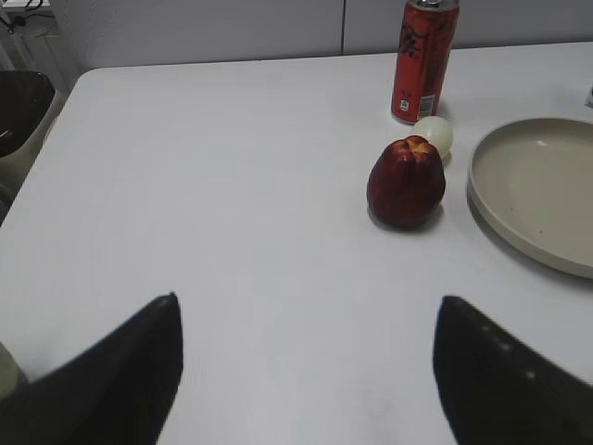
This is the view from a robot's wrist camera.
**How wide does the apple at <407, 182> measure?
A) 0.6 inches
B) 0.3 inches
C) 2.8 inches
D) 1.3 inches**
C)

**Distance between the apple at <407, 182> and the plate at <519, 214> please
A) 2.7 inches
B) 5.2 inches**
B)

